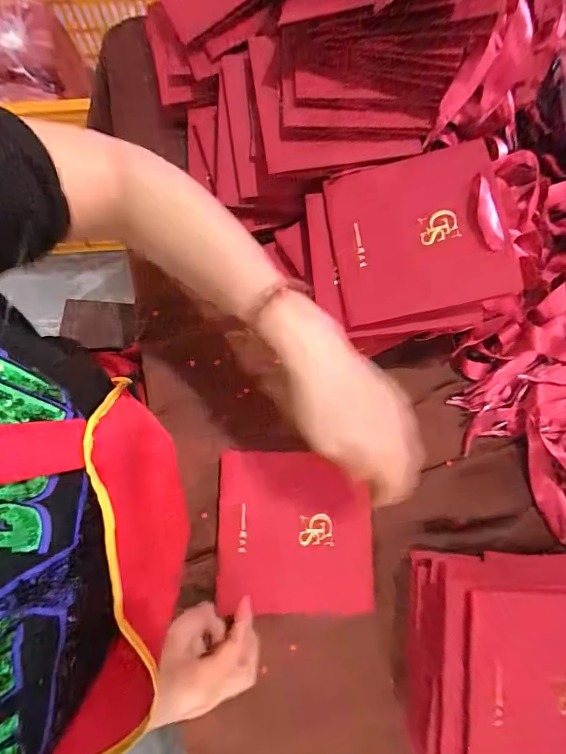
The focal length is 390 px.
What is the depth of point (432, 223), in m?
0.333
